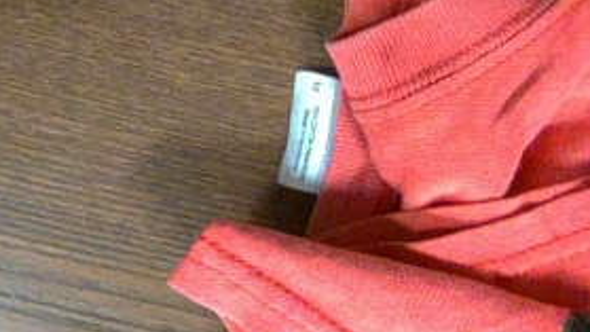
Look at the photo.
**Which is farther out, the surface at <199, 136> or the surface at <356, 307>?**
the surface at <199, 136>

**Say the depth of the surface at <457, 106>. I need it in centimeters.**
17.2 cm

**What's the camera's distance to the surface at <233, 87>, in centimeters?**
19.9 cm

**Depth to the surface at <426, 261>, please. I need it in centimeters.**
17.8 cm

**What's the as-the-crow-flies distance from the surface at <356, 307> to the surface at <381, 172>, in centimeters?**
3.6 cm

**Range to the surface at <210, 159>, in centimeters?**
20.1 cm

